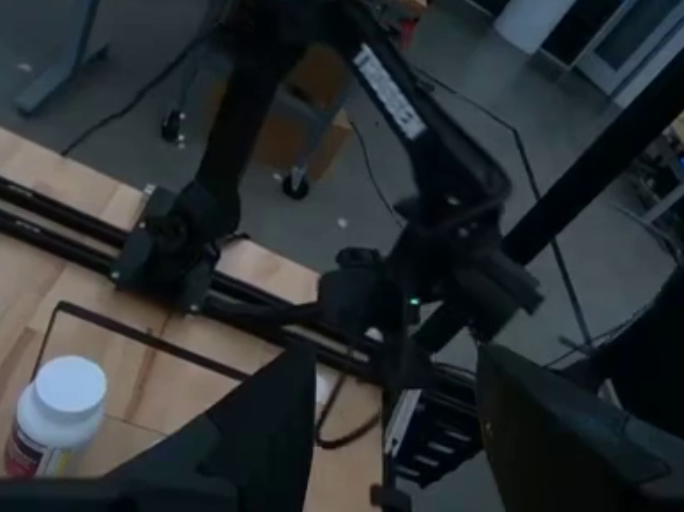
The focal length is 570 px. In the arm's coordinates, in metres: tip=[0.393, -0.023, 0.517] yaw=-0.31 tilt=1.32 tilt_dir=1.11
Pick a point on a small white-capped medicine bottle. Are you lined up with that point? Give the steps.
Small white-capped medicine bottle: at (60, 408)
Going straight down, the gripper lands: below the picture
Error right in the picture ≈ -0.074 m
Error up in the picture ≈ 0.205 m
Picture right, in the arm's axes = (cos(yaw), sin(yaw)) = (cos(-0.31), sin(-0.31)) = (0.952, -0.305)
Picture up, in the arm's axes = (-sin(yaw), cos(yaw)) = (0.305, 0.952)
Move = error right × picture right + error up × picture up = -0.074 × (0.952, -0.305) + 0.205 × (0.305, 0.952) = (-0.008, 0.218) m
Goal = tip + move = (0.393, -0.023) + (-0.008, 0.218) = (0.385, 0.195) m
Length of the move = √((-0.008)² + 0.218²) = 0.218 m
Lined up (within 0.02 m)? 0.218 ≥ 0.02, so no
